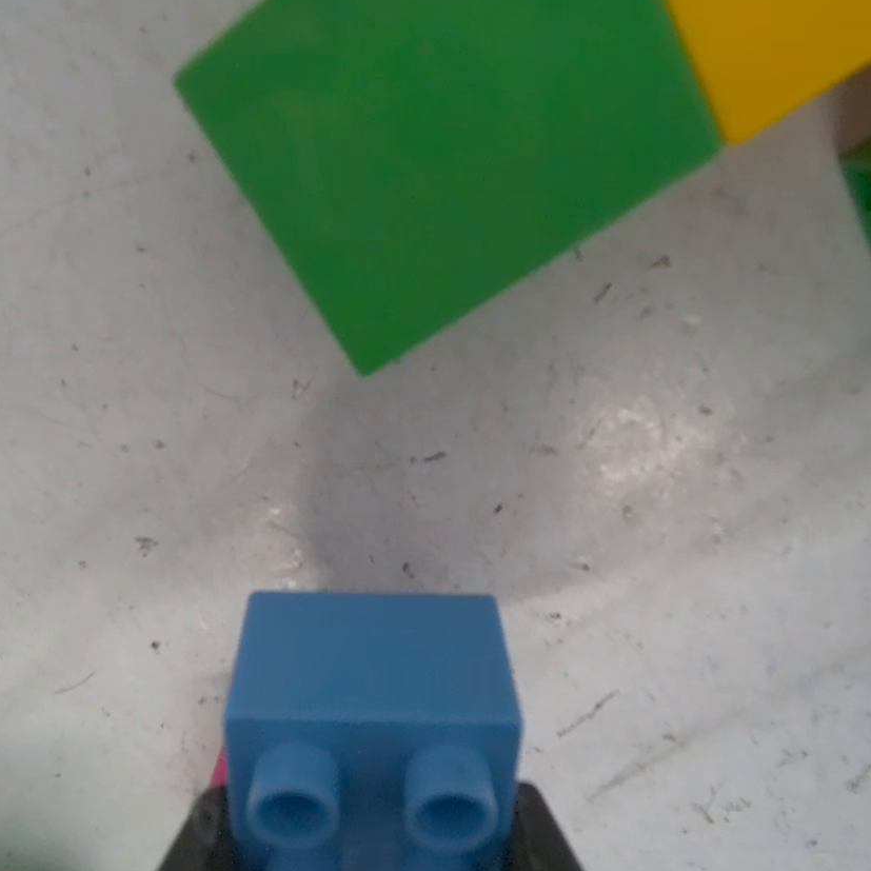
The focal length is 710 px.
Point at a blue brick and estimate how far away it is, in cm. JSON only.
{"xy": [375, 704], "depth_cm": 7.8}
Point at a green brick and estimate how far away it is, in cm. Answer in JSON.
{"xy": [452, 98], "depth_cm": 6.2}
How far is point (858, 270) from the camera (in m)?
0.094
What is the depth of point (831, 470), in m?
0.105
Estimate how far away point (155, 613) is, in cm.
12.6
